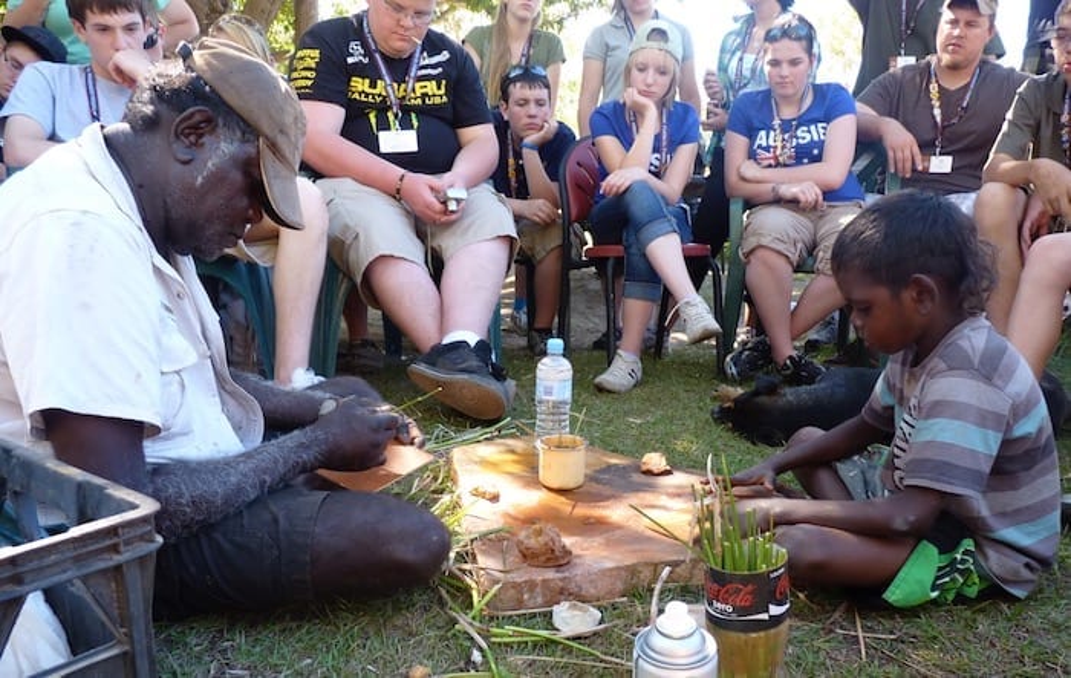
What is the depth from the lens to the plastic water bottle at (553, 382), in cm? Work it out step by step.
Opposite edges: (555, 337), (551, 435)
True size parallel to the image plane ~ 35.0 cm
Size in the image = sqrt((555 - 551)**2 + (435 - 337)**2) = 98 px
Focal length ~ 910 px
Distance = focal length * true size / size in the image = 910 * 35.0 / 98 = 325.0 cm
